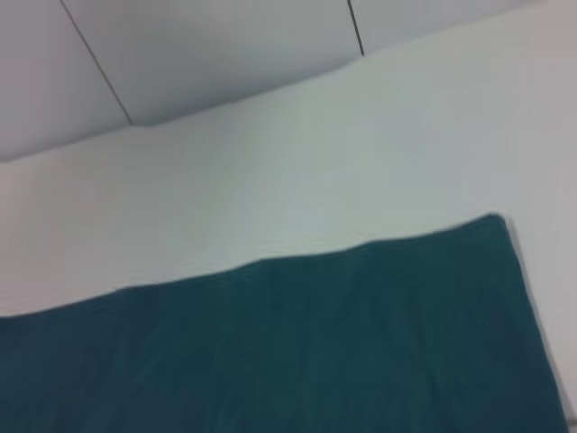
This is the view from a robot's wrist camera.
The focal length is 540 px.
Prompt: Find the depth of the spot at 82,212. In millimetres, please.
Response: Approximately 720 mm.

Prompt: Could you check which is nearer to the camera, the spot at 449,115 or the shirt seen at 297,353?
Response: The shirt seen at 297,353 sits closer.

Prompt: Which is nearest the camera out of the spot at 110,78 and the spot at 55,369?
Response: The spot at 55,369, it seems.

